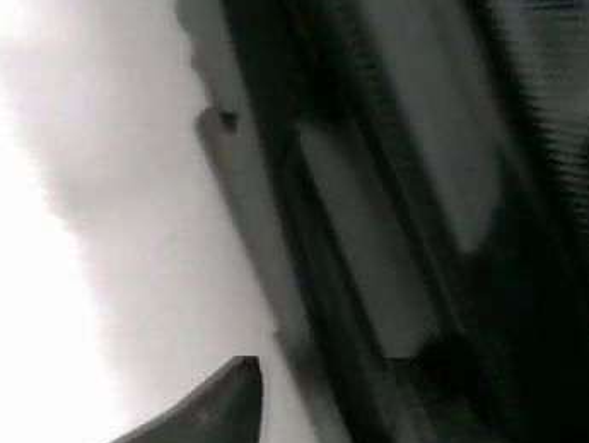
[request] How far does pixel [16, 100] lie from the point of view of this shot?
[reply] 18.3 cm.
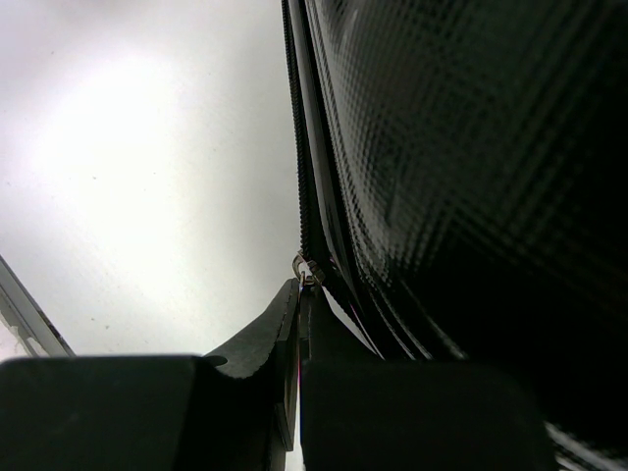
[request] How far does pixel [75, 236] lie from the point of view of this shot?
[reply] 28.3 cm.
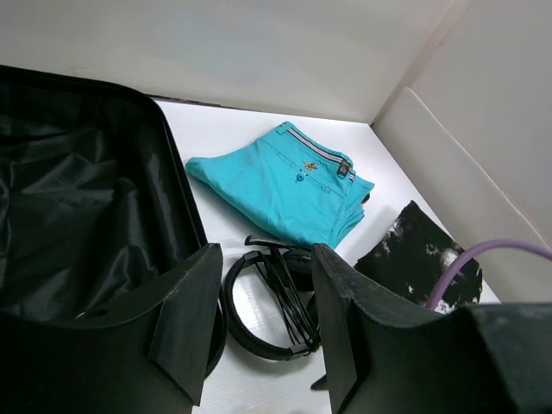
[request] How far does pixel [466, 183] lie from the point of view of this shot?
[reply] 84.9 cm.
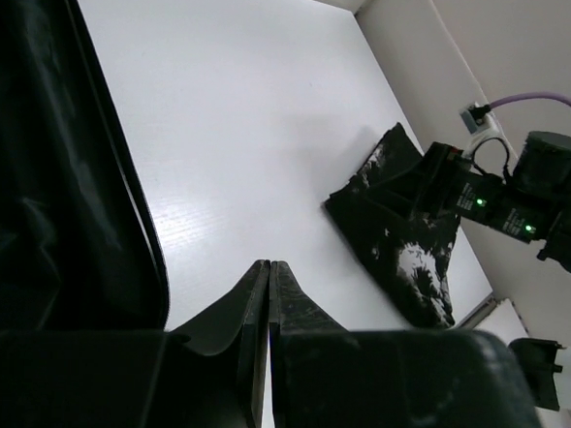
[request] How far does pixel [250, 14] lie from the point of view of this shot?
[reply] 64.7 cm.
